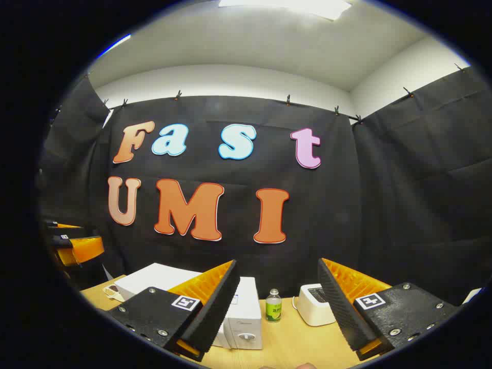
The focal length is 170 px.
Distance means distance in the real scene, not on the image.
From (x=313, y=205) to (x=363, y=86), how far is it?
1826 mm

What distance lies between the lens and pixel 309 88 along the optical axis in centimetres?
145.0

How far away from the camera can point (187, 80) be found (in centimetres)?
128.3

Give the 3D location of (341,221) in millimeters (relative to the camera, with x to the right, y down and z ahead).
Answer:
(502, 227, 735)

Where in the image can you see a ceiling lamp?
(288, 3)

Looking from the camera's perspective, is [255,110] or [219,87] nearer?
[255,110]

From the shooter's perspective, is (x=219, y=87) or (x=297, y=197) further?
(x=219, y=87)

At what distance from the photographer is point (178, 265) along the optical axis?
2.208ft

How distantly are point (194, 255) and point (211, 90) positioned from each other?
1541 mm

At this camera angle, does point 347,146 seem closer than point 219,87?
Yes

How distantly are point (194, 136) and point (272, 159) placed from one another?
1.413ft

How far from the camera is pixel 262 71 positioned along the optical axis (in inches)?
58.18

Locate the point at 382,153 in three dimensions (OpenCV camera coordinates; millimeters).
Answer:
(766, -214, 664)

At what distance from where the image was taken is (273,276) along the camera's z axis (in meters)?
0.67

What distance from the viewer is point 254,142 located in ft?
2.67

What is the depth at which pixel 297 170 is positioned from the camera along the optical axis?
31.07 inches

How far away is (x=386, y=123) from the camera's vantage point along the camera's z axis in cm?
63.5

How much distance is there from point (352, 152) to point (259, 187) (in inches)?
25.11
